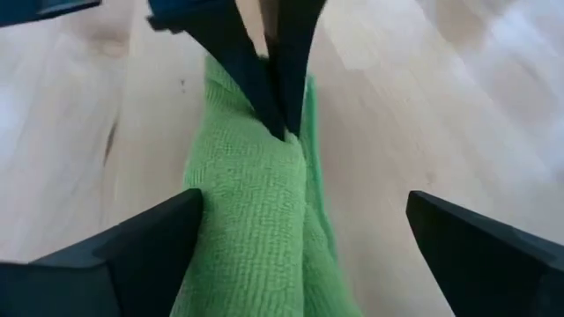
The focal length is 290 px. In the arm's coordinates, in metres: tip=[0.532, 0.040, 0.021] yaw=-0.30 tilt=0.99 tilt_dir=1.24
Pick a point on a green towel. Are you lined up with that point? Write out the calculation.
Green towel: at (263, 272)
Spot straight below the gripper: (303, 230)
Gap right in the picture ~ -0.018 m
Gap up in the picture ~ -0.024 m
Picture right, in the arm's axes = (cos(yaw), sin(yaw)) = (cos(-0.30), sin(-0.30)) = (0.955, -0.296)
Picture up, in the arm's axes = (-sin(yaw), cos(yaw)) = (0.296, 0.955)
Move = gap right * picture right + gap up * picture up = -0.018 * (0.955, -0.296) + (-0.024) * (0.296, 0.955) = (-0.024, -0.018) m
Goal = tip + move = (0.532, 0.040) + (-0.024, -0.018) = (0.508, 0.022) m
Distance to move = sqrt((-0.024)**2 + (-0.018)**2) = 0.030 m
Lined up (within 0.02 m)? 0.030 >= 0.02, so no
